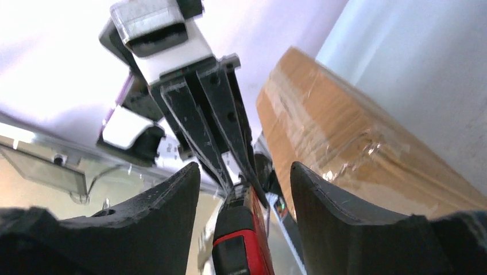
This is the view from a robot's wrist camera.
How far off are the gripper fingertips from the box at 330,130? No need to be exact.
15cm.
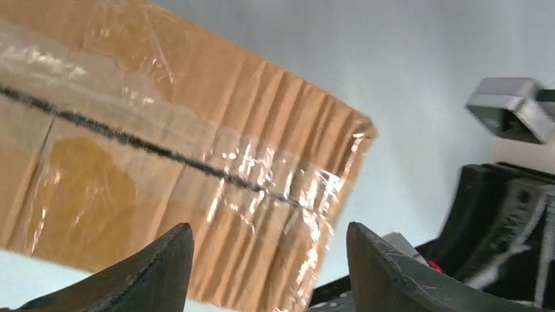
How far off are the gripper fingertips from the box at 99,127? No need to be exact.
10cm.
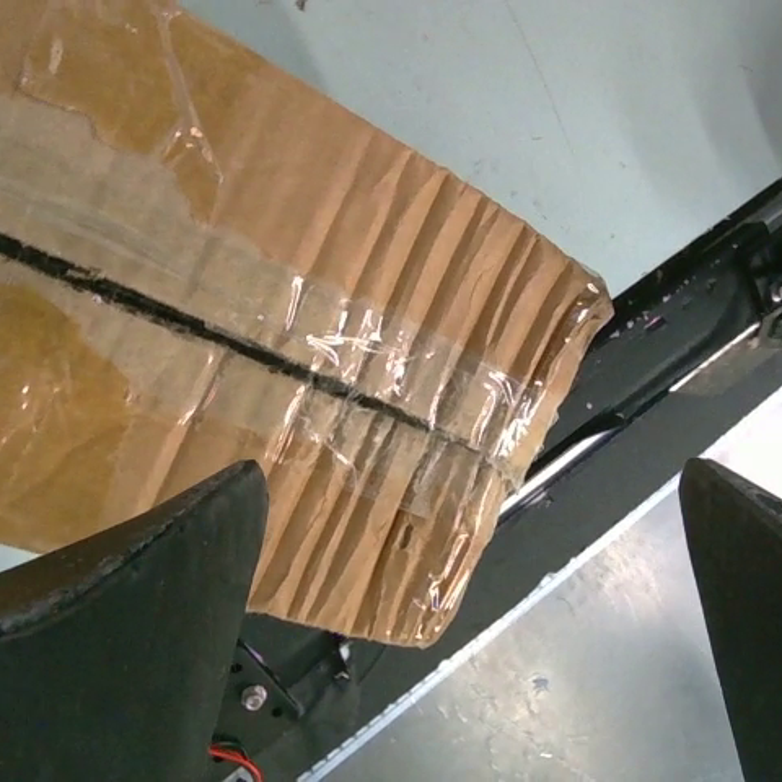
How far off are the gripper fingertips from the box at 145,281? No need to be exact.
9cm.
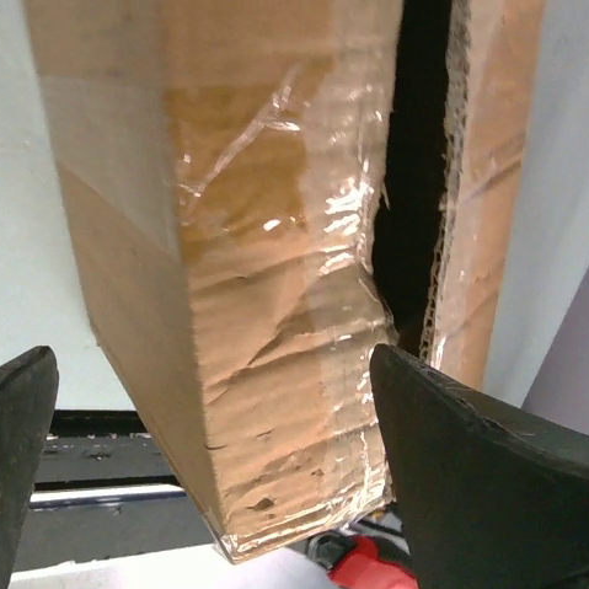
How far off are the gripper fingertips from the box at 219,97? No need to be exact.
7cm.
